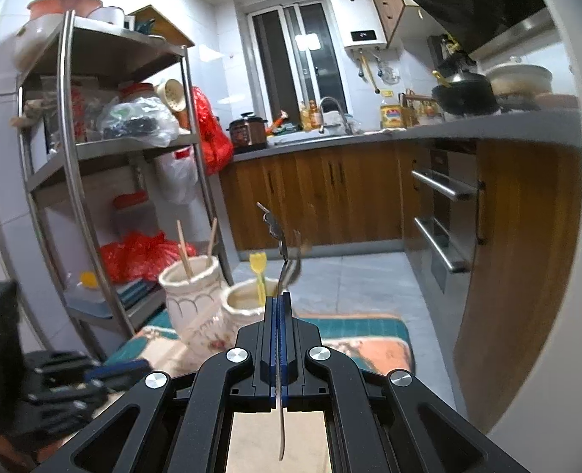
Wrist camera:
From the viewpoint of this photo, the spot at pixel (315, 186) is 5.4 feet away.
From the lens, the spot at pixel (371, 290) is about 4.3 feet away.
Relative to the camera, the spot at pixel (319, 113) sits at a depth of 6.5 feet.
